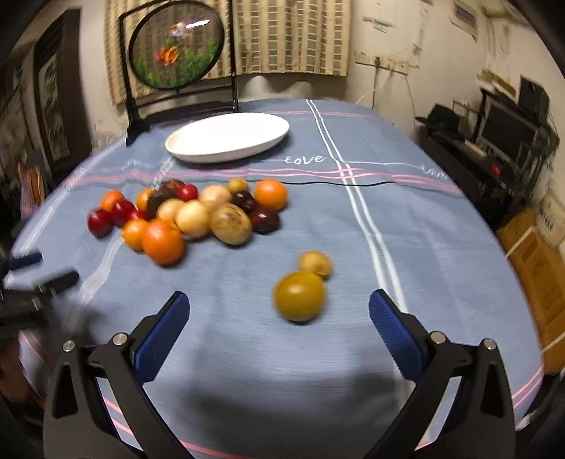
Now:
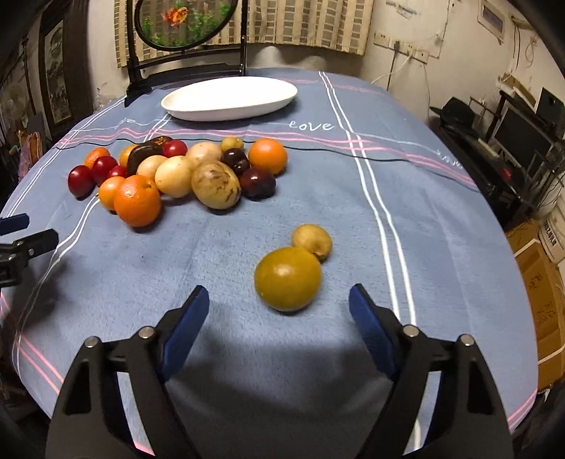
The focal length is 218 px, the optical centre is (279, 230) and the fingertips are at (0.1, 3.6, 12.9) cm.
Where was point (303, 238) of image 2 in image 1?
[308, 263]
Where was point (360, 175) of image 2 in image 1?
[351, 202]
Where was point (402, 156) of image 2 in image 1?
[388, 178]
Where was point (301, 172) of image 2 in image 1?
[301, 206]
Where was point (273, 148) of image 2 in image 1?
[275, 188]
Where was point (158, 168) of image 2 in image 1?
[178, 213]
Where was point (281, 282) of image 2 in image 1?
[295, 299]
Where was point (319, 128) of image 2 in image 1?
[312, 161]
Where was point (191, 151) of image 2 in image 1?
[203, 195]
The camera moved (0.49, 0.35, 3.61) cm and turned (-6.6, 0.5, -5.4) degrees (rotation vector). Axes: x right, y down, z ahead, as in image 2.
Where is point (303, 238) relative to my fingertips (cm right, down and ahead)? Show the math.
Same point in image 1: (308, 263)
Lens distortion: small
Corrected for the turn = (308, 263) rotated by (6.6, -0.5, 5.4) degrees = (304, 240)
Shift in y = 240 - 238 = 2 px, too small to triangulate
Estimated depth ~ 14.3 cm
Right of the camera = (x - centre x) * depth / focal length = (303 - 279) * 14.3 / 218 = 1.6 cm
Down from the camera = (y - centre y) * depth / focal length = (238 - 230) * 14.3 / 218 = 0.5 cm
From the fingertips = (right, down, depth) - fingertips = (1.6, 0.5, 14.3) - (0.1, 3.6, 12.9) = (1.5, -3.1, 1.4) cm
If I closed now, would that point be between the fingertips? no
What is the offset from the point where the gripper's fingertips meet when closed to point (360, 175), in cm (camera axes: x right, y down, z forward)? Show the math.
Same point in image 1: (351, 202)
Lens distortion: small
Corrected for the turn = (351, 202) rotated by (6.6, -0.5, 5.4) degrees = (354, 183)
Shift in y = 183 - 175 = 8 px, too small to triangulate
Estimated depth ~ 22.3 cm
Right of the camera ~ 8.9 cm
Down from the camera ~ -6.1 cm
From the fingertips = (right, down, depth) - fingertips = (8.9, -6.1, 22.3) - (0.1, 3.6, 12.9) = (8.8, -9.7, 9.4) cm
If I closed now, would that point be between the fingertips? no
